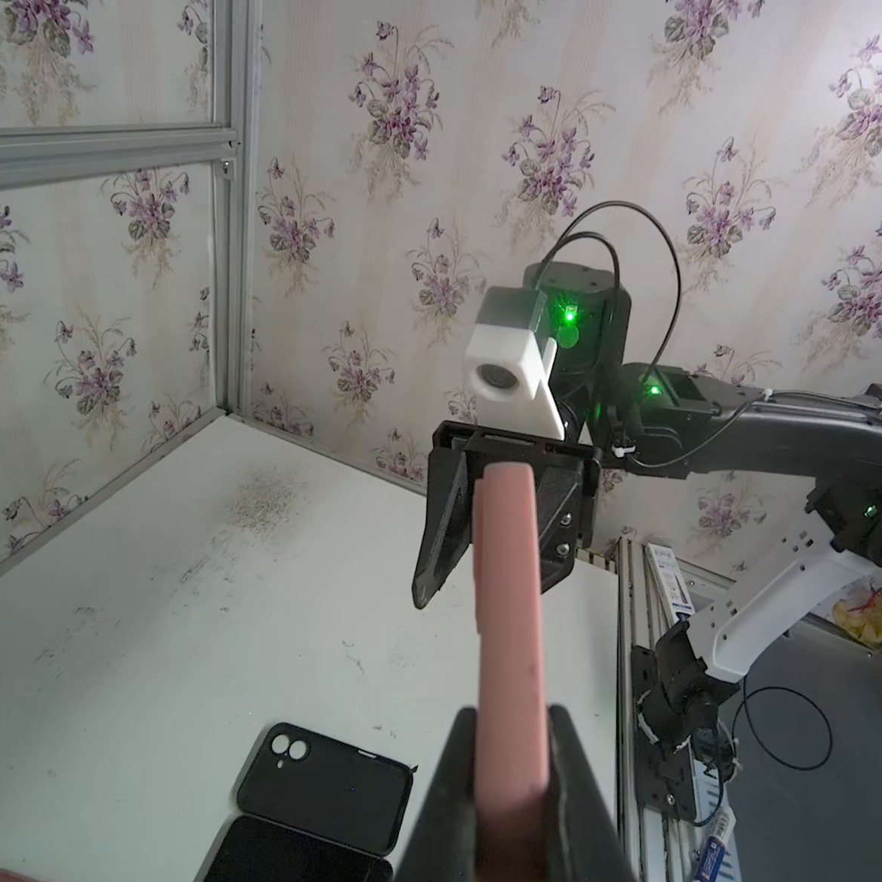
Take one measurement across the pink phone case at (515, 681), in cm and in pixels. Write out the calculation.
Real size: about 1.0 cm
Edge pixels: (480, 682), (544, 681)
Size in the image = sqrt((544 - 480)^2 + (682 - 681)^2) = 64 px
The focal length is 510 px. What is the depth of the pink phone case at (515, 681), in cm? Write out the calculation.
Depth = focal length * real size / size in the image = 510 * 1.0 / 64 = 8.0 cm
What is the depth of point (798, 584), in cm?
48.8
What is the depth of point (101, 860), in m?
0.401
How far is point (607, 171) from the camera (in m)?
0.664
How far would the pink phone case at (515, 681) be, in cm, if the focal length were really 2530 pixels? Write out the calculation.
Depth = focal length * real size / size in the image = 2530 * 1.0 / 64 = 39.5 cm
